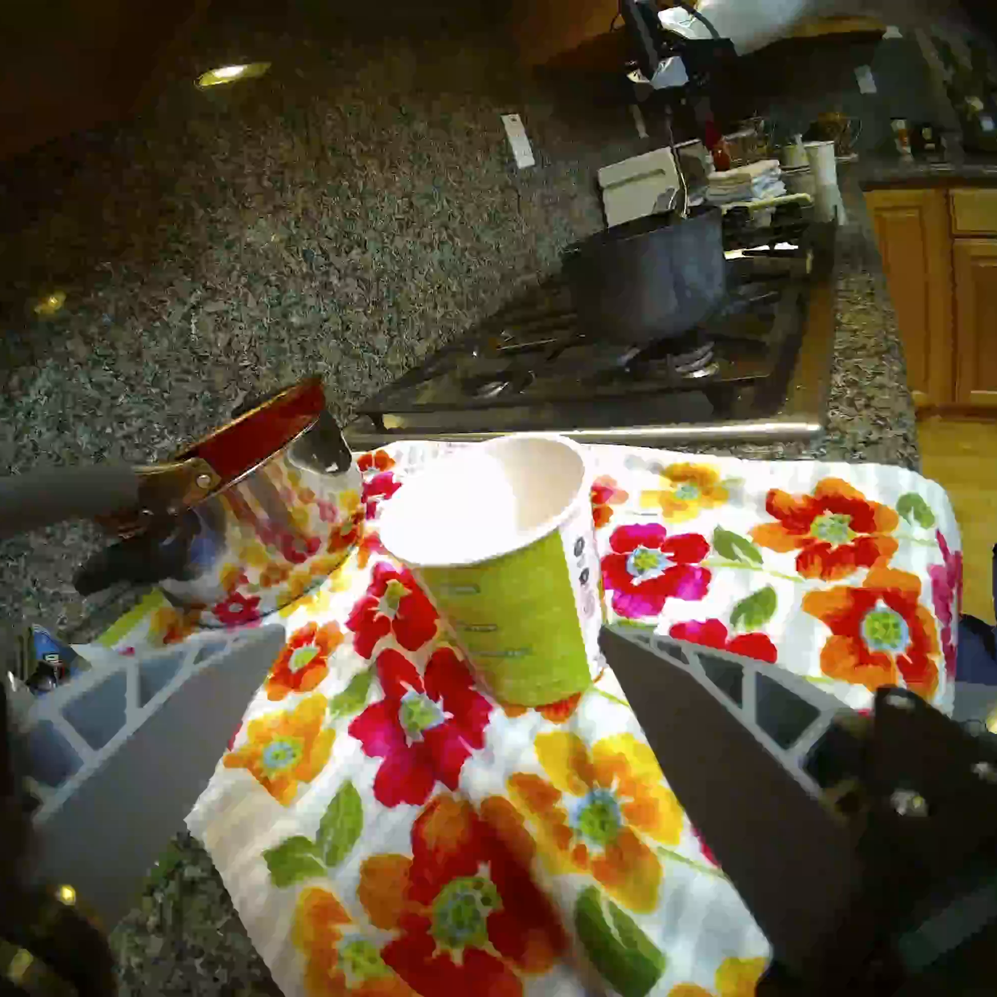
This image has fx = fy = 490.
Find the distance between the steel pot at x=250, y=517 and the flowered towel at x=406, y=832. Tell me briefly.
Straight line: 209 mm.
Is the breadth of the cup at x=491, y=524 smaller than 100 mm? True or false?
True.
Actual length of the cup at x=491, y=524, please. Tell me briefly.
That's around 114 mm.
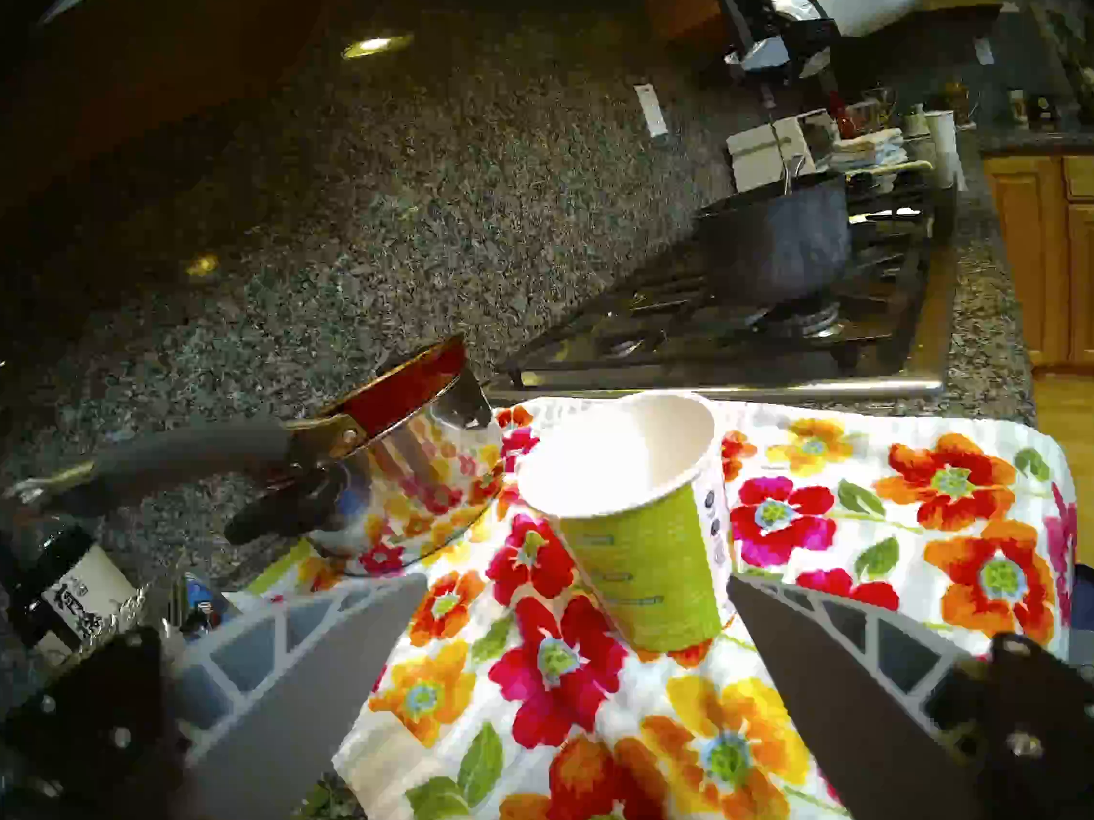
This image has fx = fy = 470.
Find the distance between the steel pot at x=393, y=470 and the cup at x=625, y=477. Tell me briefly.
Straight line: 170 mm.
